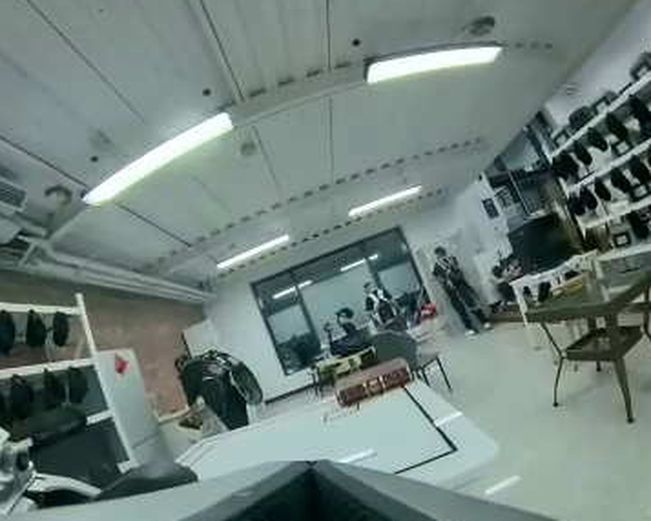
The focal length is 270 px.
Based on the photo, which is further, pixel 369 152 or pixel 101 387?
pixel 369 152

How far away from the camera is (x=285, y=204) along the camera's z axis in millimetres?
4013

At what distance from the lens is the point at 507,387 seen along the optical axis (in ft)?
6.213

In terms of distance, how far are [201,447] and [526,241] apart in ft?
9.707

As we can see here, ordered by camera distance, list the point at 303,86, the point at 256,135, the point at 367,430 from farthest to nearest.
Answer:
the point at 256,135 → the point at 303,86 → the point at 367,430

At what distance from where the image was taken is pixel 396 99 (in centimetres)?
276.4

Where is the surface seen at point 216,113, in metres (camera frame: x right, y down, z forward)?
(-0.694, -0.981, 1.704)

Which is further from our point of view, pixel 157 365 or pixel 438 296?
pixel 438 296

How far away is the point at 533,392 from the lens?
5.311ft

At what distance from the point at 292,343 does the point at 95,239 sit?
292.0 centimetres

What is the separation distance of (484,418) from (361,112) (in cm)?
299.7

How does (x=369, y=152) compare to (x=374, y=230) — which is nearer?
(x=369, y=152)

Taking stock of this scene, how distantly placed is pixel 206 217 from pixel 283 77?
203.6cm

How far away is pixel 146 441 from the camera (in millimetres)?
1746

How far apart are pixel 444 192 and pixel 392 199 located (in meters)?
1.038

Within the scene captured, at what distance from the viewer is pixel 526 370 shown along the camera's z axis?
2019 mm

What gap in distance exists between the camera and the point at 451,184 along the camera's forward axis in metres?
4.583

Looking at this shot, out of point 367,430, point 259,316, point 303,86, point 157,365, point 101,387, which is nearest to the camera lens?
point 367,430

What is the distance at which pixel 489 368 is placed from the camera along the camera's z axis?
8.006 feet

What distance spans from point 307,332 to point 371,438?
3623 millimetres

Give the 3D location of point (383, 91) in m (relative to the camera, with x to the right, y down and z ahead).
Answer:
(0.563, -1.677, 2.608)

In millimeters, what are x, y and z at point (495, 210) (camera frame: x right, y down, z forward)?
(2922, -971, 4479)

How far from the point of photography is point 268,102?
2104mm
